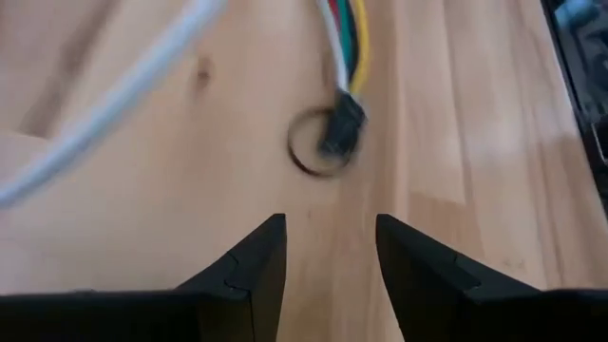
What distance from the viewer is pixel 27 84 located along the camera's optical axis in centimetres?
13.2

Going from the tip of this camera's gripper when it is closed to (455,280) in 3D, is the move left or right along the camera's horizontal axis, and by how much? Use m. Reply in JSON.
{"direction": "right", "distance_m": 0.020}

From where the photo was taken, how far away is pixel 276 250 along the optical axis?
8.2cm

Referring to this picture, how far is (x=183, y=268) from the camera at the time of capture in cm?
12.7

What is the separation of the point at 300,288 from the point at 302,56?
138mm

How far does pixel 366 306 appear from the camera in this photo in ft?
0.489

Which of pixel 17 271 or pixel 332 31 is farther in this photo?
pixel 332 31

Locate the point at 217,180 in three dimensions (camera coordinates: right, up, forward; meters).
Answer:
(-0.042, -0.003, 0.146)

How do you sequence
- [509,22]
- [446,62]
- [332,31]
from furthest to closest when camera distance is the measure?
[509,22], [446,62], [332,31]

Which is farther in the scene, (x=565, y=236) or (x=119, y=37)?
(x=565, y=236)

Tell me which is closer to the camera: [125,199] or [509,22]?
[125,199]

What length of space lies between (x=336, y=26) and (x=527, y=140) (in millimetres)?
178

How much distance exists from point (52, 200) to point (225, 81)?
0.096m

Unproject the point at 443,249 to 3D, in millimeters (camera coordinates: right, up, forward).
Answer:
(34, -19, 75)

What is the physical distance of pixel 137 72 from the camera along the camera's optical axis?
15.2 cm

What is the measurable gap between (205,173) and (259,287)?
0.302ft

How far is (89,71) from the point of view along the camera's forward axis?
0.143 meters

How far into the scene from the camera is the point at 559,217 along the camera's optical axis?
22.5 cm

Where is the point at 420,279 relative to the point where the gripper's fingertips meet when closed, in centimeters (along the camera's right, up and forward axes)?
(1.7, -0.6, -3.6)

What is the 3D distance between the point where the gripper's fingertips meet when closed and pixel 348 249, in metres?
0.052

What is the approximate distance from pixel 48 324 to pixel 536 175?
0.940 ft

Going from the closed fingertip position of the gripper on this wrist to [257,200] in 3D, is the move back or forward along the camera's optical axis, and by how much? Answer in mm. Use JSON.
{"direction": "forward", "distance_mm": 40}

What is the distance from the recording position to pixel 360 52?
214 mm

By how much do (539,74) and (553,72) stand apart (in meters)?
0.023

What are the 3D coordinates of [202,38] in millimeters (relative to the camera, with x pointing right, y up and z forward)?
(-59, 77, 173)

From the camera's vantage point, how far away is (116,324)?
0.116ft

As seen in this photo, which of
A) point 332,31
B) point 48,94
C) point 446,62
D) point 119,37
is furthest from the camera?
point 446,62
